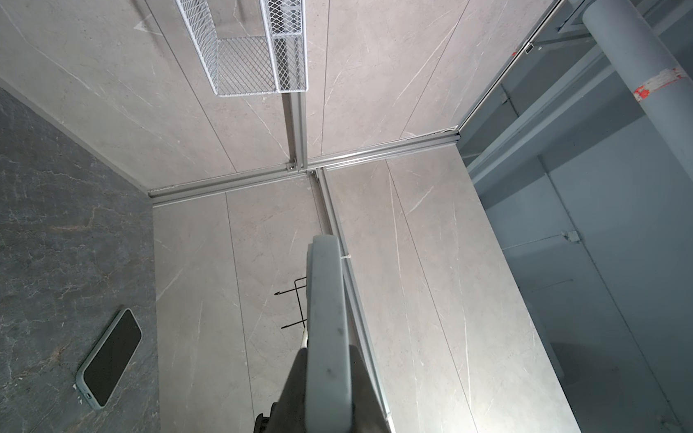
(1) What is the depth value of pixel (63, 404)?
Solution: 36.1 cm.
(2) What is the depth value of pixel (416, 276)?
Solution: 78.6 cm.
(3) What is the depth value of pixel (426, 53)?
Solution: 57.4 cm.
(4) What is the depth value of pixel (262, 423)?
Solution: 27.4 cm.
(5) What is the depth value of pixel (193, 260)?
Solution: 73.1 cm.
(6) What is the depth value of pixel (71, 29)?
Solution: 34.0 cm.
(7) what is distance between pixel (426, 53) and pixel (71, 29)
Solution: 59.0 cm.
